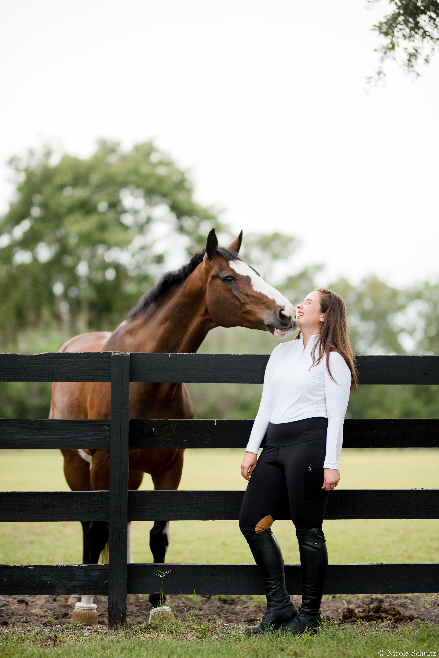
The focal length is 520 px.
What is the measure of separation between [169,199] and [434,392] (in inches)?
858

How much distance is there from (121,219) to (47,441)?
26161 mm

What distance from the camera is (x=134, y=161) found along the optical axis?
96.1ft

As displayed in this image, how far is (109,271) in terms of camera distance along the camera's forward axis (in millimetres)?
27297

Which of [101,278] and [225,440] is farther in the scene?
[101,278]

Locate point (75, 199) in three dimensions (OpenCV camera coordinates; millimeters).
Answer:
(-7621, -6806, 27219)

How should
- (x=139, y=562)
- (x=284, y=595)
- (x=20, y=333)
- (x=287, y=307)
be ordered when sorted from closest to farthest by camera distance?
(x=284, y=595)
(x=287, y=307)
(x=139, y=562)
(x=20, y=333)

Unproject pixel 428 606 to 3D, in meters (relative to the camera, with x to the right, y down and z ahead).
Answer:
(1.47, 1.95, 3.63)

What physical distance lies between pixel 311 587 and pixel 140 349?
78.3 inches

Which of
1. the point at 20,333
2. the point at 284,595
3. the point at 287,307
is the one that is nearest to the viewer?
the point at 284,595

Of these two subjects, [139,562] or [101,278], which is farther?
[101,278]

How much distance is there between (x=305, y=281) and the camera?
39094mm

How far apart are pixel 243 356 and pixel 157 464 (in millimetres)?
1142

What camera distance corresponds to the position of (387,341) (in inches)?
1693

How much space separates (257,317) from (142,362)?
2.86 feet

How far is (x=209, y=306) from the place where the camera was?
147 inches

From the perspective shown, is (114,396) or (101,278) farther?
(101,278)

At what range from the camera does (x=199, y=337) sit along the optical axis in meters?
3.87

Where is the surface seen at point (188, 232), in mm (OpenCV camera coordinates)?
(-1794, -5492, 29453)

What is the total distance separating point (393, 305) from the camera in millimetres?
43844

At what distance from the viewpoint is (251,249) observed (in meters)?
38.5

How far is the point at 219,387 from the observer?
103 feet

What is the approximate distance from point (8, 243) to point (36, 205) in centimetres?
271
